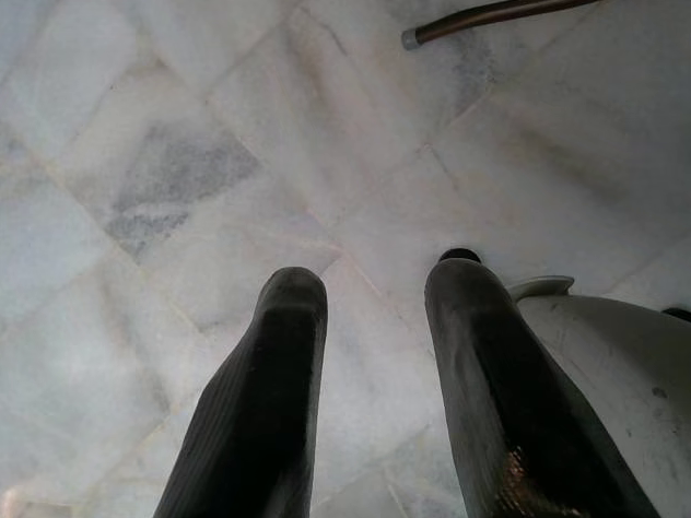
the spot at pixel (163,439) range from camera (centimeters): 69.7
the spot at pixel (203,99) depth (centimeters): 66.0
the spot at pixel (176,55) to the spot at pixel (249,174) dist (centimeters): 21.2
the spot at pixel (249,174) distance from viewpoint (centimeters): 65.7
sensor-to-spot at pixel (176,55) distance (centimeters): 66.2
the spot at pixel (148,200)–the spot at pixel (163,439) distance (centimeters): 37.3
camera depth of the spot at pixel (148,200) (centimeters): 67.8
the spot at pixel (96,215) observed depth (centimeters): 69.0
